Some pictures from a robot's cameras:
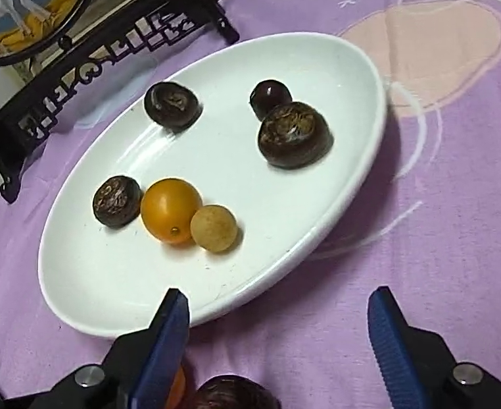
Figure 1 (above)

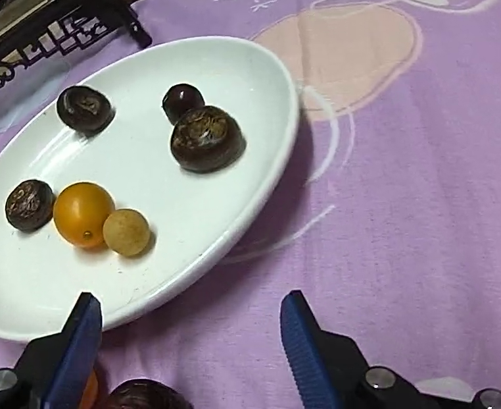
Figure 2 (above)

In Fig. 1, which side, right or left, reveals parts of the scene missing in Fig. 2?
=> left
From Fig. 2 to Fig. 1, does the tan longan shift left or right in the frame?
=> right
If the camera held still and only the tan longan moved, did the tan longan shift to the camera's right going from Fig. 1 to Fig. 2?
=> no
